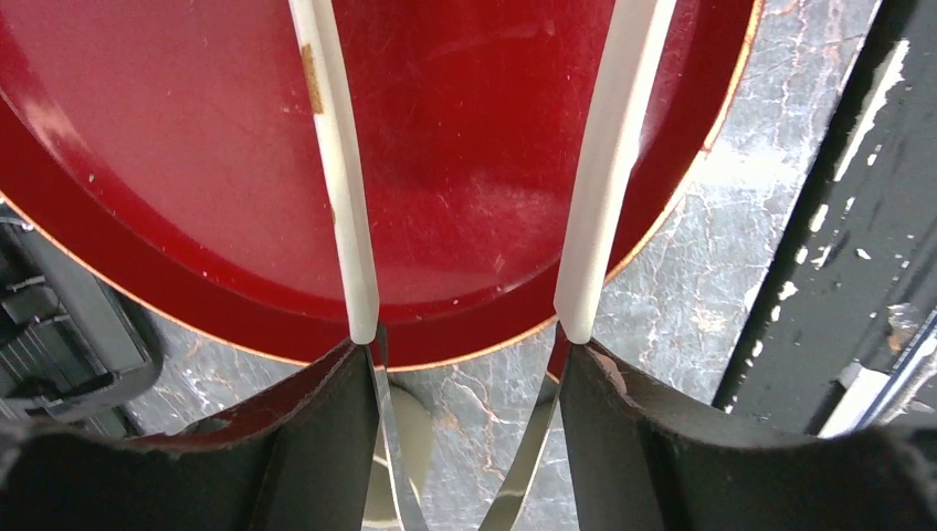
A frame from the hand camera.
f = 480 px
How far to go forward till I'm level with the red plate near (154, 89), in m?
0.098 m
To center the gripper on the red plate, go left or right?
left
